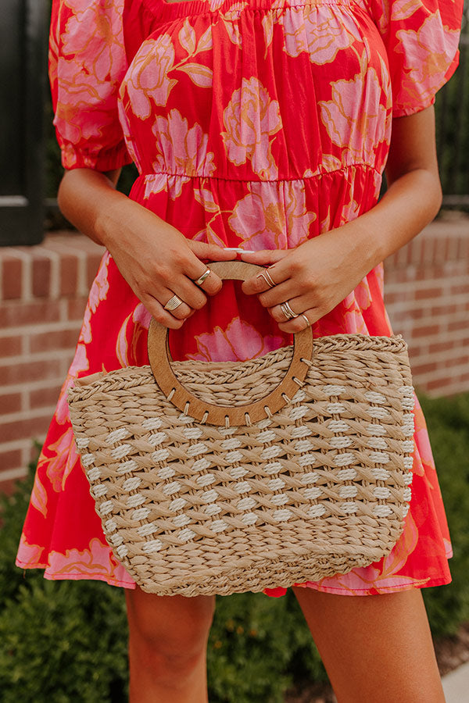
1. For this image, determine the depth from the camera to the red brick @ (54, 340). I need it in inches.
104.8 inches.
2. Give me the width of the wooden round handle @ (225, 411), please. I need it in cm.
18.3 centimetres.
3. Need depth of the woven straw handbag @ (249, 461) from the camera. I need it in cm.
137.6 centimetres.
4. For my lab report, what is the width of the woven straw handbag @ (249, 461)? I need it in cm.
38.5 centimetres.
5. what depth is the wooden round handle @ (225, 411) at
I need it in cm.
136.2 centimetres.
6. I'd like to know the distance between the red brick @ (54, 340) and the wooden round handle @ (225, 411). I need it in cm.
136.6 centimetres.
